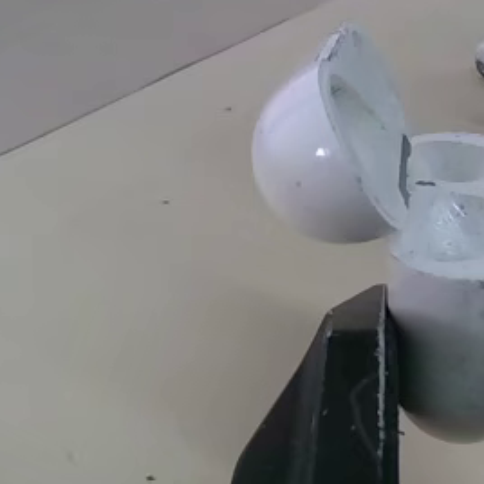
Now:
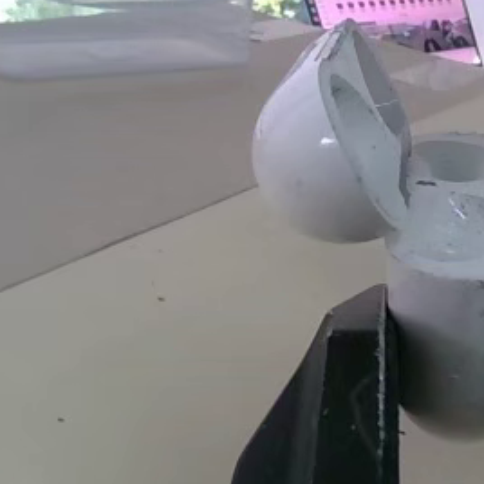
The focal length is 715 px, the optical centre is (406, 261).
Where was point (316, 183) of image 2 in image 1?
moved
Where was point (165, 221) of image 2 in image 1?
[210, 51]
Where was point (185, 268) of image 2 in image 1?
[239, 84]
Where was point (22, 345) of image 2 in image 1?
[109, 153]
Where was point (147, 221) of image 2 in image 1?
[194, 53]
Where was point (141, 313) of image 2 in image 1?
[209, 121]
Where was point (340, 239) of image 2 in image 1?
on the gripper
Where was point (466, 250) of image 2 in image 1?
moved
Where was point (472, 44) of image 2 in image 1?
out of view
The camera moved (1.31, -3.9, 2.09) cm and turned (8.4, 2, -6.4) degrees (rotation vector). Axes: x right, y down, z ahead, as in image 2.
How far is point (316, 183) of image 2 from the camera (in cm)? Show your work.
Match in image 1: it moved, so can't triangulate
Depth by eye ≈ 7.2 cm
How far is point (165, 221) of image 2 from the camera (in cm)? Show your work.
Match in image 1: (210, 51)
Lens distortion: small
With the camera's turn undone = (210, 51) rotated by (-8.4, -2, 6.4) degrees = (208, 138)
Parallax in y = 138 - 221 = -83 px
Pixels from centre = 138 - 261 = -123 px
Depth = (focal length × move down - pixels from centre × move ahead) / parallax = (715 × (-3.9) - (-123) × 2.09) / (-83) = (-2788.5 - (-257.07)) / (-83) = -2531.43 / (-83) = 30.5 cm
